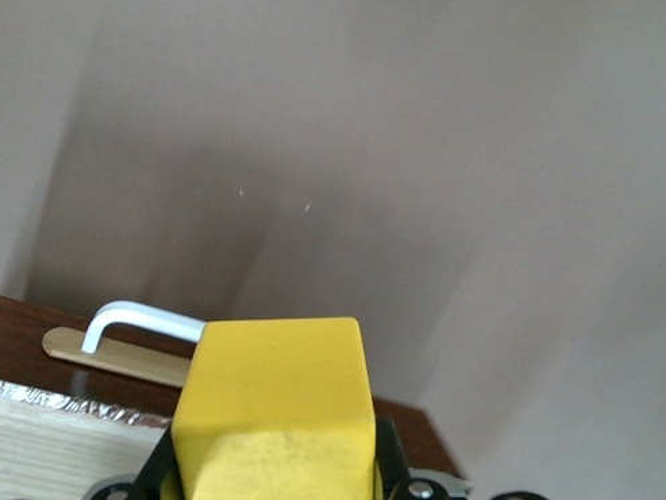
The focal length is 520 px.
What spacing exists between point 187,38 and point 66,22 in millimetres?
80

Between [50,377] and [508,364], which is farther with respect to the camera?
[508,364]

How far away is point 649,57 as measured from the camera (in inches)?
17.16

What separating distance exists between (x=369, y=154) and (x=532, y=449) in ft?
1.310

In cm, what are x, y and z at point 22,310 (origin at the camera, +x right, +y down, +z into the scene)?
(-18.3, 3.5, 29.9)

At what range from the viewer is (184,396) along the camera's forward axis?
0.437 ft

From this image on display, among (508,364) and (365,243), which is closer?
(365,243)

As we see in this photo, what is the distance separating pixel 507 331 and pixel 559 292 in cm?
6.3

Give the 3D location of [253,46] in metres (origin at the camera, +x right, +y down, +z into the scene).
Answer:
(-0.058, -0.147, 0.377)

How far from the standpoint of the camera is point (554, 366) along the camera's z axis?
552 mm

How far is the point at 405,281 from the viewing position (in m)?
0.477

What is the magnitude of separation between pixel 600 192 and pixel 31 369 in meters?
0.465

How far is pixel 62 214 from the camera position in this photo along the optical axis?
0.397 metres

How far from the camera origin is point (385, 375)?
20.26 inches

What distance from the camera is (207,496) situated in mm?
130

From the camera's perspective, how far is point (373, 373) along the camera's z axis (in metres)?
0.511

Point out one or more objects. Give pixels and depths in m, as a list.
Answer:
- drawer (2,449): 0.327 m
- block (276,434): 0.124 m

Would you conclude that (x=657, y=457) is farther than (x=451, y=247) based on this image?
Yes
